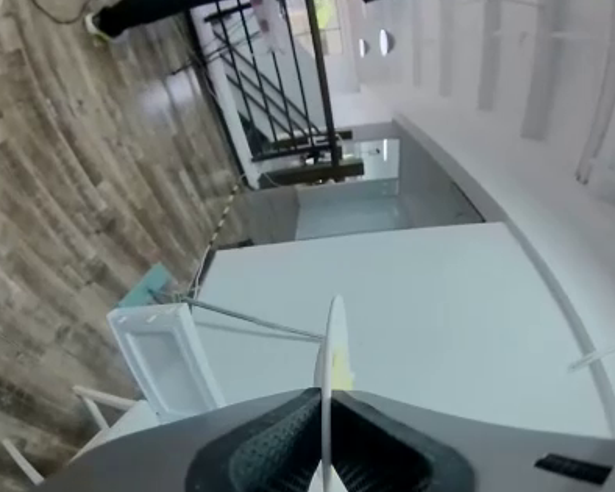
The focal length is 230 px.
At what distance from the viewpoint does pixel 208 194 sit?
1.816 m

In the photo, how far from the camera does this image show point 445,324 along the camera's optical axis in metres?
0.922

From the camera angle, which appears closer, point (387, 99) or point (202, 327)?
point (202, 327)

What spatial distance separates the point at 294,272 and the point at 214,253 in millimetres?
669

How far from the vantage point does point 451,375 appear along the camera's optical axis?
2.469 ft

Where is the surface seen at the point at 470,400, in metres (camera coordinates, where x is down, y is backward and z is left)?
(0.573, -0.661, -0.620)

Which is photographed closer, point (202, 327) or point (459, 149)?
point (202, 327)

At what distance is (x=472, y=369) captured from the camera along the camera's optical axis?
746 millimetres

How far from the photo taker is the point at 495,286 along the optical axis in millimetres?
1000

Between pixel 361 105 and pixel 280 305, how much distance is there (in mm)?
4168

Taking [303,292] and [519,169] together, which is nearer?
[303,292]

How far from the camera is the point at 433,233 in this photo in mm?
1371

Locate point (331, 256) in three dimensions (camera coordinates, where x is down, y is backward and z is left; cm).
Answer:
(6.3, -137.8, -14.2)

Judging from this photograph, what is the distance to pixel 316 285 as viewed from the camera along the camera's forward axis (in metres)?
1.238

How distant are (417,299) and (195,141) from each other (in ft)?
6.163

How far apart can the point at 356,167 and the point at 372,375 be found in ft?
6.614

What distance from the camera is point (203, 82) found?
1837 mm
